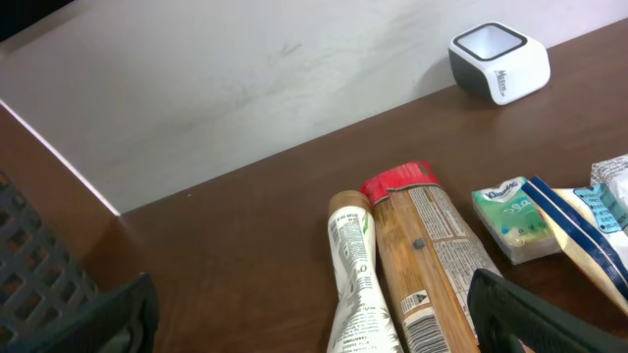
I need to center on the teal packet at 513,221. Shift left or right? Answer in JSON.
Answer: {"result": "right"}
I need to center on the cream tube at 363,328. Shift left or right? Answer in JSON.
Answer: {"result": "right"}
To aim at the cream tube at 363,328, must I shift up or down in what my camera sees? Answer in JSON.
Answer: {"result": "down"}
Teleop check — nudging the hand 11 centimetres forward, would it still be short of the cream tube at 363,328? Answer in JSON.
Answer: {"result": false}
